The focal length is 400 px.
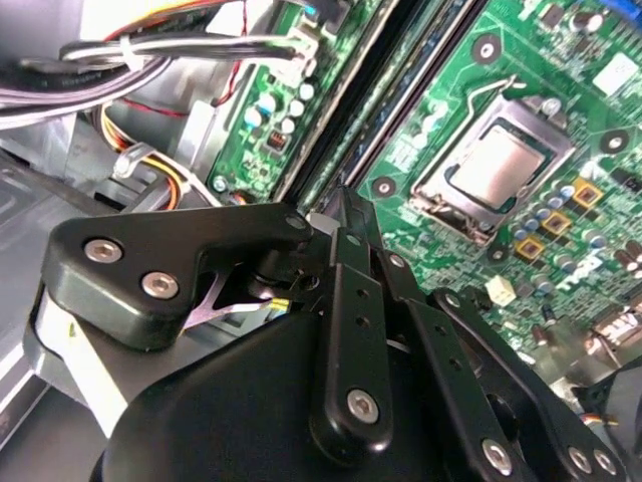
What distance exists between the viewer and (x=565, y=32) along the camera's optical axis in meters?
0.16

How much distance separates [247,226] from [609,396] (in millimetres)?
192

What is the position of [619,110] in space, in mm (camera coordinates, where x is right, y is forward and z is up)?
(131, 172, 55)

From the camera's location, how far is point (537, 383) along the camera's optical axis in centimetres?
9.7

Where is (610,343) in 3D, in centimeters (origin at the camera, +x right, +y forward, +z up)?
(17.3, 23.4, -6.3)

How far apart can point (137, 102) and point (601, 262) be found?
26.0 centimetres

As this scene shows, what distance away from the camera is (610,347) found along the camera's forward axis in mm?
232

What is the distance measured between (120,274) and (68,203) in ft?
0.34

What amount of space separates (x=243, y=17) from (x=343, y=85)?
0.06 meters

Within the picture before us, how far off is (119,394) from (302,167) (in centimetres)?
14.2

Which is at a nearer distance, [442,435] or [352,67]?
[442,435]

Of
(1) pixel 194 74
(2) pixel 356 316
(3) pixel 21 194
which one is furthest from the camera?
(1) pixel 194 74

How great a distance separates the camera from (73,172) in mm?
171

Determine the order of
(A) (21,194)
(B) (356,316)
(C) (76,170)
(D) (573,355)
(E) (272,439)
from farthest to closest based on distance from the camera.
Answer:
(D) (573,355) → (C) (76,170) → (A) (21,194) → (B) (356,316) → (E) (272,439)

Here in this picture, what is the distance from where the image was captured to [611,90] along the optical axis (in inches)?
6.60

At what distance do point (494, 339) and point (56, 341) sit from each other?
104 millimetres

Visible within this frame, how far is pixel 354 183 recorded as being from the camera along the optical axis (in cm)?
20.1

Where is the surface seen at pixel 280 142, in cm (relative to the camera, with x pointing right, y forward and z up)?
(-1.9, 18.7, 4.5)

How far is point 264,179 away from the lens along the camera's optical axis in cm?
20.6

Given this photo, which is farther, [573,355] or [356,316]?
[573,355]

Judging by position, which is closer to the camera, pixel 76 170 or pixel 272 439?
pixel 272 439

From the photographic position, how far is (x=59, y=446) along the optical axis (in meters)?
0.18

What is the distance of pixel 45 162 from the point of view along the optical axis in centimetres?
16.4
